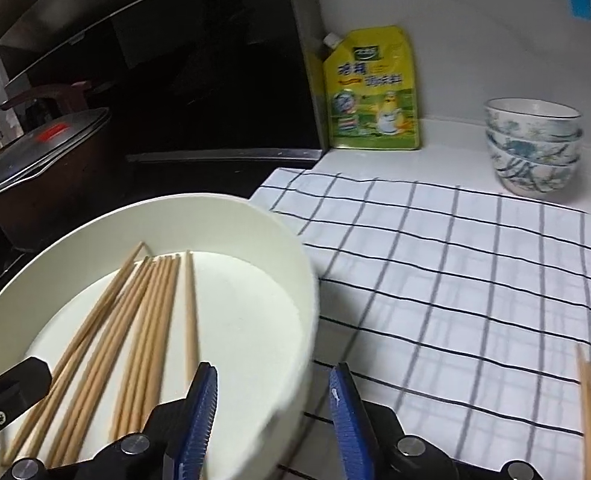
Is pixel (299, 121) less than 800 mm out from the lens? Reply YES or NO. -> YES.
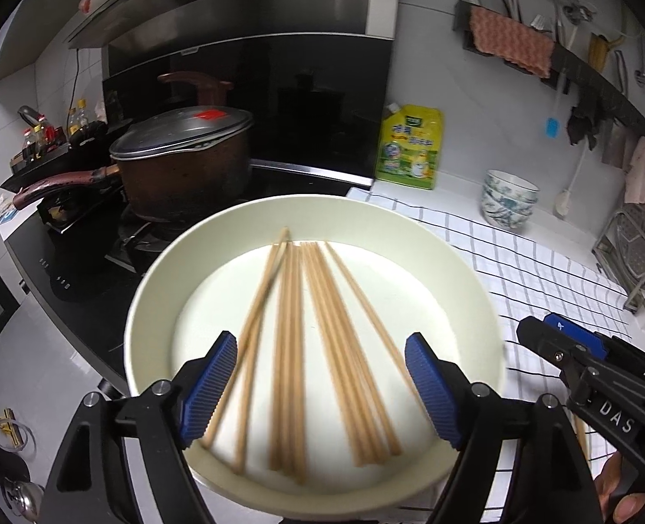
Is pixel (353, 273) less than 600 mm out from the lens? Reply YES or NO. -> YES.
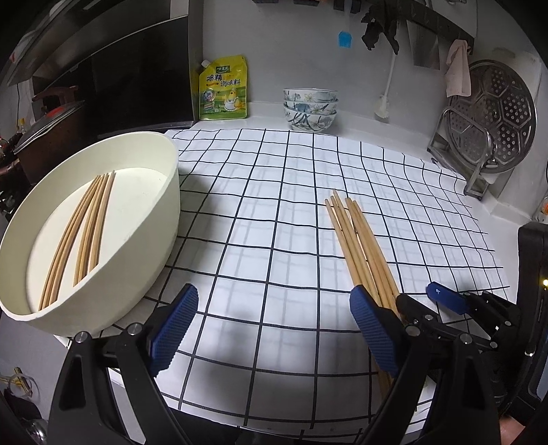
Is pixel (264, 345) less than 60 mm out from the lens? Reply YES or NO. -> NO.
